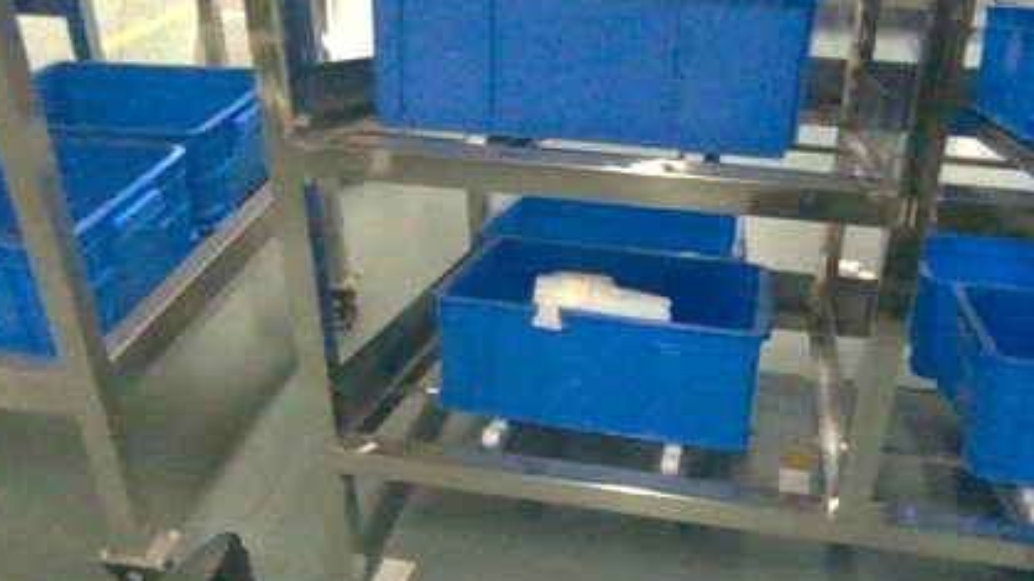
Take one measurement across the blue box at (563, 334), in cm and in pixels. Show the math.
Real span ≈ 40.7 cm
Edges: (440, 318), (757, 359)
Span in pixels = √((757 − 440)² + (359 − 318)²) = 320 px
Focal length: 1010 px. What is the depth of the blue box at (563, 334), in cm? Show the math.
Distance = focal length × real span ÷ span in pixels = 1010 × 40.7 ÷ 320 = 128.5 cm
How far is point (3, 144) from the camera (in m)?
1.047
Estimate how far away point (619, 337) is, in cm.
125.9
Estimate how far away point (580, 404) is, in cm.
131.2
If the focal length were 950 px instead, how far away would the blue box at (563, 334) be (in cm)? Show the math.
Distance = focal length × real span ÷ span in pixels = 950 × 40.7 ÷ 320 = 120.8 cm
